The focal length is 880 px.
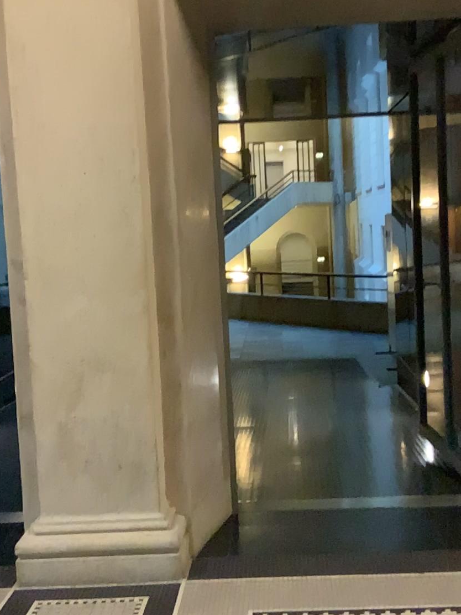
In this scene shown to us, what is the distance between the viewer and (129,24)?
373cm

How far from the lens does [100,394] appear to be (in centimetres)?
389

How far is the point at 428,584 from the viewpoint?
11.6ft

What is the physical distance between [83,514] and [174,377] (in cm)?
72

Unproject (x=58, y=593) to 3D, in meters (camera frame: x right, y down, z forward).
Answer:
(-0.72, 1.19, 3.74)

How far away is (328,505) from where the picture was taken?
15.5 feet

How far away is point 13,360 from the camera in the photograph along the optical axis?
13.4ft

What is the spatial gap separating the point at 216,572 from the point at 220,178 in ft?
6.32

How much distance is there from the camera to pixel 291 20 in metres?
4.45

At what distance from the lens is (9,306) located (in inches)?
158

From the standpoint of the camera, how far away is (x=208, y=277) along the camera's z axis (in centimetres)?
444

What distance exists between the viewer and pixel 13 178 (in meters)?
3.82

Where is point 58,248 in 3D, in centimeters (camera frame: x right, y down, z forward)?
(-74, -26, 383)

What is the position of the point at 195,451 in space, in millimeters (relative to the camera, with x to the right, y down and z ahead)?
(-167, 696, 4282)

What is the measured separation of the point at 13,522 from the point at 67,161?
191 cm
